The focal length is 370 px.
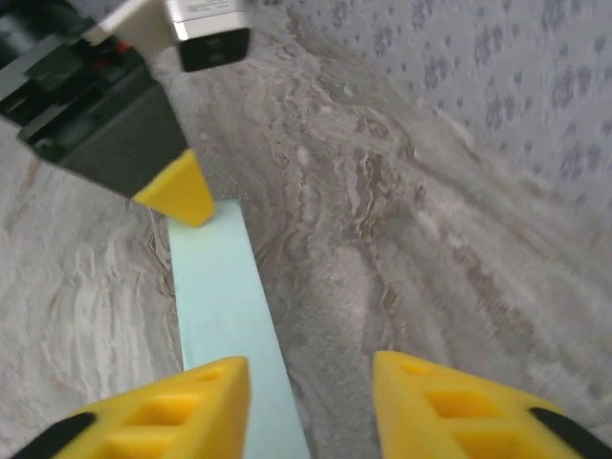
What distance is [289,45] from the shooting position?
0.63 meters

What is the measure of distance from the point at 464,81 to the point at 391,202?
0.26 m

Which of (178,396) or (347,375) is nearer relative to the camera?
(178,396)

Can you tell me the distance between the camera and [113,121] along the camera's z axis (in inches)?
6.49

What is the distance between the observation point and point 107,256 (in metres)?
0.30

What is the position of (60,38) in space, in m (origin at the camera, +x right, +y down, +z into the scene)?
(-0.105, -0.081, 0.157)

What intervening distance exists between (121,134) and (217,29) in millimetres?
80

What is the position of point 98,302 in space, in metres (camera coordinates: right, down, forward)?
(-0.153, 0.054, 0.273)

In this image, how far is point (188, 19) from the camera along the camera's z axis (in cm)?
19.4

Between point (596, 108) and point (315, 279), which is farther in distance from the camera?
point (596, 108)

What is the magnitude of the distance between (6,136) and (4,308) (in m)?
0.21

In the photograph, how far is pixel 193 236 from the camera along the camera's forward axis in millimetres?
191

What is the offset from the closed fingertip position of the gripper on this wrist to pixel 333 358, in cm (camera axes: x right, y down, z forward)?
(1.8, 5.8, 17.8)

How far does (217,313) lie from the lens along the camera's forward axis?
0.16 meters

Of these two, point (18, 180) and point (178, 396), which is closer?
point (178, 396)

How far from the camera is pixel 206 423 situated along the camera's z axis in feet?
0.20

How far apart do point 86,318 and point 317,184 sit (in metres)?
0.24

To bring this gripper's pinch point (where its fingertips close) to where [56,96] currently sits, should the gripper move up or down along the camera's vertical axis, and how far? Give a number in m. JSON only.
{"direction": "up", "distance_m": 0.093}

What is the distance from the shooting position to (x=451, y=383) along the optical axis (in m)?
0.07

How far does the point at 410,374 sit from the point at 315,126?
0.43m

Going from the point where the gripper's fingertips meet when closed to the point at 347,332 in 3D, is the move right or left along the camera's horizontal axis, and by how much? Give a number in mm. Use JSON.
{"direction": "right", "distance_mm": 30}

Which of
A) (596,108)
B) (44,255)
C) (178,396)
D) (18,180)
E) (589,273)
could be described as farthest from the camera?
(596,108)

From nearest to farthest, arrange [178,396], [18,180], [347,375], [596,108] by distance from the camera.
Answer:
[178,396] → [347,375] → [18,180] → [596,108]

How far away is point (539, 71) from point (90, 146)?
48.9 cm

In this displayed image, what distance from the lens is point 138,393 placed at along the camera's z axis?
71 millimetres

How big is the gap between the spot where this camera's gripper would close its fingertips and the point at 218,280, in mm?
93

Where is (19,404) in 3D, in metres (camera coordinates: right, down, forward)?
(-0.173, 0.105, 0.222)
